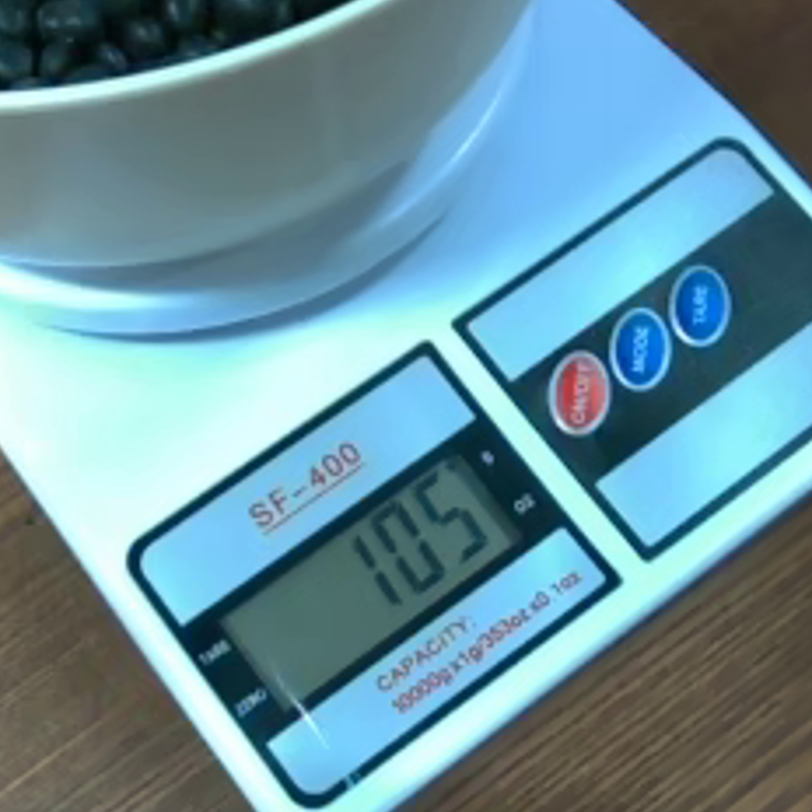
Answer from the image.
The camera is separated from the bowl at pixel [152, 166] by 145 mm.
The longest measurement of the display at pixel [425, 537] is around 50 mm.
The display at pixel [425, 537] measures 21 mm across.
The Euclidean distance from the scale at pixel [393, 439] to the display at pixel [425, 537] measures 19 mm.
